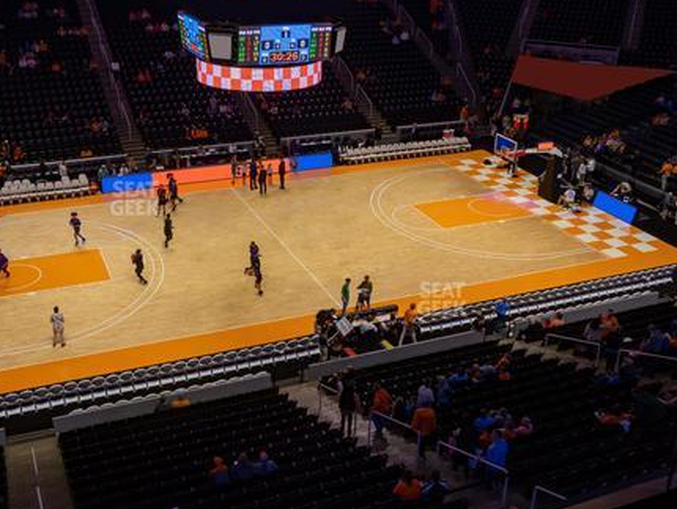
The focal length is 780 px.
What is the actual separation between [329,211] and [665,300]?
11.7 m

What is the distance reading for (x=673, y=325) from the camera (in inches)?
689

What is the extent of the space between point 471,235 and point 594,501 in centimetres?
2452

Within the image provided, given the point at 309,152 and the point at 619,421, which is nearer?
the point at 619,421

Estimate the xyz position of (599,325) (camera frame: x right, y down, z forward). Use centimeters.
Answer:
(595, 161, 1832)

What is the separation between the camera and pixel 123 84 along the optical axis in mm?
34576

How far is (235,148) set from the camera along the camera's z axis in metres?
33.6

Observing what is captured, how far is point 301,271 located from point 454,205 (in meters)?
8.13

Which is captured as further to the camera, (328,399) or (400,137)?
(400,137)

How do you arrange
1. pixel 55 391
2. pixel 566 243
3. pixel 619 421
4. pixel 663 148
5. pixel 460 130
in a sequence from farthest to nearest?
1. pixel 460 130
2. pixel 663 148
3. pixel 566 243
4. pixel 55 391
5. pixel 619 421

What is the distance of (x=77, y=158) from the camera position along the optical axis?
101 ft

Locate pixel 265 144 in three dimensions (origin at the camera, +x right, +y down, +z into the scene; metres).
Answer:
(-3.24, -4.88, 34.19)

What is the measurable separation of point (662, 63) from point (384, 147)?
551 inches

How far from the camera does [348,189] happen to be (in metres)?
30.6

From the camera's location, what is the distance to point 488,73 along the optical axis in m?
40.7

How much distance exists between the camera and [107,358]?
1883 cm

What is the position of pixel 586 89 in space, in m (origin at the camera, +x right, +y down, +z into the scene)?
(11.57, -7.75, 36.97)

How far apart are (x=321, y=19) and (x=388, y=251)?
9.20m

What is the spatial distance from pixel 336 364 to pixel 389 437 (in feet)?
10.3

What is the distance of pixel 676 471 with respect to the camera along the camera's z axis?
7.87ft

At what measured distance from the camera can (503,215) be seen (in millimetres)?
28427

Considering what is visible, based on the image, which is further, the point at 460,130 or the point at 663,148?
the point at 460,130

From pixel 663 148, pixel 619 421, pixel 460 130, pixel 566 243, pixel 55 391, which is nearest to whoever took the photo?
pixel 619 421
